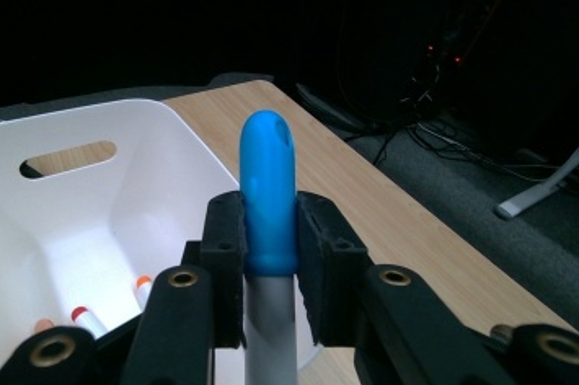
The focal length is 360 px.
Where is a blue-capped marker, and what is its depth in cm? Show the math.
Position in the image: (266, 149)
Endpoints: (242, 193), (294, 192)
Span in pixels = √((294 − 242)² + (193 − 192)²) = 52 px
Actual span ≈ 1.6 cm
Distance = focal length × actual span / span in pixels = 360 × 1.6 / 52 = 11.1 cm
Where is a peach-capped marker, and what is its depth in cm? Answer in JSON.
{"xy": [85, 318], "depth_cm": 30.8}
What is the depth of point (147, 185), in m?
0.372
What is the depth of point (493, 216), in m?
1.513
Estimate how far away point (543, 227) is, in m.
1.499
